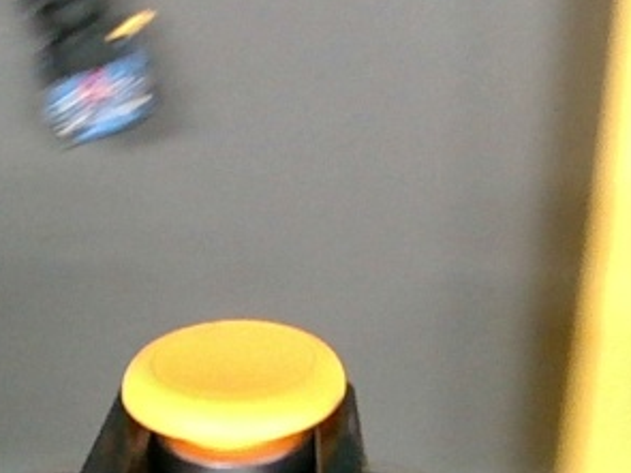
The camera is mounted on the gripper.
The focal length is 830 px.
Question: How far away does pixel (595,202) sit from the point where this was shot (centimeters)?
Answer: 36 cm

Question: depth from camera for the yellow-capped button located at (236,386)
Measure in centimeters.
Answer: 14 cm

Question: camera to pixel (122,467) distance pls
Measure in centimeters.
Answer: 13 cm

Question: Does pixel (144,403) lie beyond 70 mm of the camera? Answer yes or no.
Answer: Yes

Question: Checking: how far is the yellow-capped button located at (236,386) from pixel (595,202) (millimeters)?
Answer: 258 mm

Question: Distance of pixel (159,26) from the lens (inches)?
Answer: 13 in

